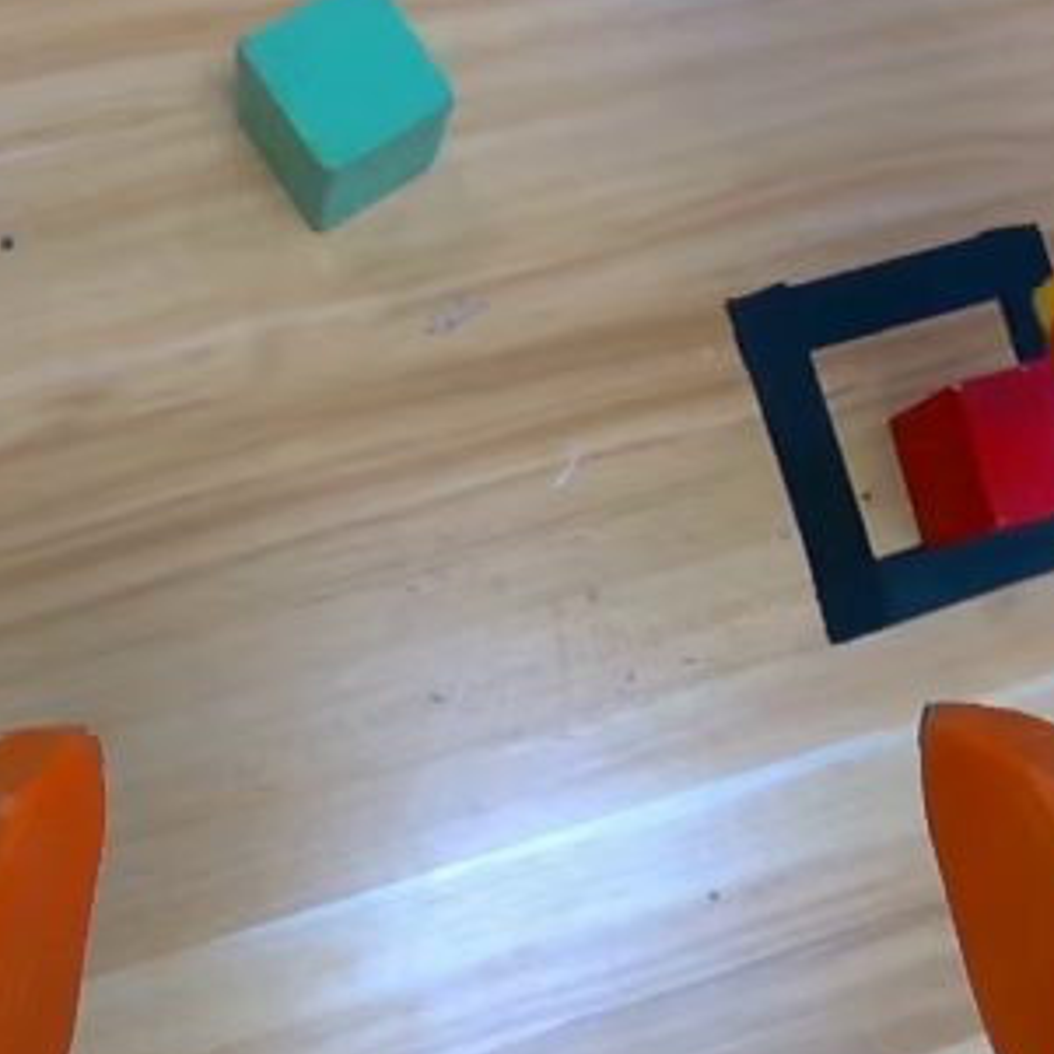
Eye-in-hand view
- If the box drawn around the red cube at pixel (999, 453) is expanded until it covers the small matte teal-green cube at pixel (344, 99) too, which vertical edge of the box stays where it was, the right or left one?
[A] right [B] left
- A
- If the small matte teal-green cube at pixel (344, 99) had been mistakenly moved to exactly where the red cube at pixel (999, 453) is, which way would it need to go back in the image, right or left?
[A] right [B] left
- B
